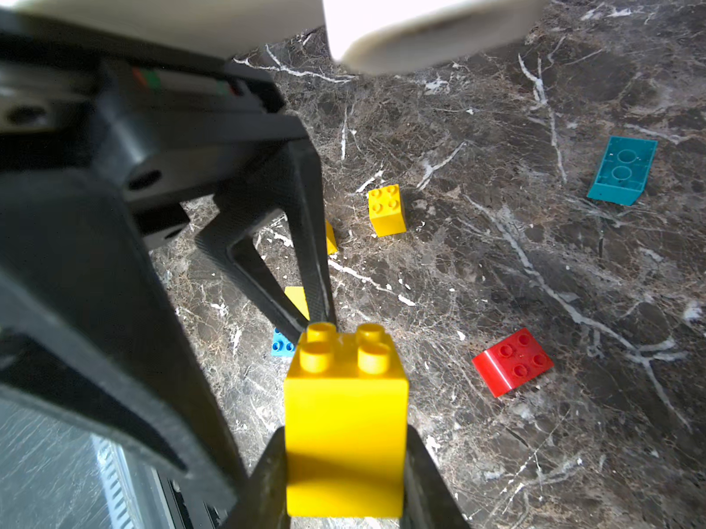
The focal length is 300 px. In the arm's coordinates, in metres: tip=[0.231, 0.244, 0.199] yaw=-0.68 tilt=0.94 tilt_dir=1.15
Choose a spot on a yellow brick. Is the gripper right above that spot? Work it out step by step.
Yellow brick: at (344, 411)
Spot straight below the gripper: (341, 441)
Offset right in the image ≈ 0.009 m
Offset up in the image ≈ 0.008 m
Image right, in the arm's axes = (cos(yaw), sin(yaw)) = (cos(-0.68), sin(-0.68)) = (0.778, -0.629)
Image up, in the arm's axes = (-sin(yaw), cos(yaw)) = (0.629, 0.778)
Move = offset right × image right + offset up × image up = 0.009 × (0.778, -0.629) + 0.008 × (0.629, 0.778) = (0.012, 0.001) m
Goal = tip + move = (0.231, 0.244) + (0.012, 0.001) = (0.243, 0.245) m
Distance to move = √(0.012² + 0.001²) = 0.012 m
Lined up (within 0.02 m)? 0.012 < 0.02, so yes
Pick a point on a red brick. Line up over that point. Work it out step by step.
Red brick: at (512, 362)
Spot straight below the gripper: (341, 441)
Offset right in the image ≈ 0.085 m
Offset up in the image ≈ 0.046 m
Image right, in the arm's axes = (cos(yaw), sin(yaw)) = (cos(-0.68), sin(-0.68)) = (0.778, -0.629)
Image up, in the arm's axes = (-sin(yaw), cos(yaw)) = (0.629, 0.778)
Move = offset right × image right + offset up × image up = 0.085 × (0.778, -0.629) + 0.046 × (0.629, 0.778) = (0.095, -0.018) m
Goal = tip + move = (0.231, 0.244) + (0.095, -0.018) = (0.326, 0.226) m
Distance to move = √(0.095² + (-0.018)²) = 0.097 m
Already lined up (within 0.02 m)? 0.097 ≥ 0.02, so no
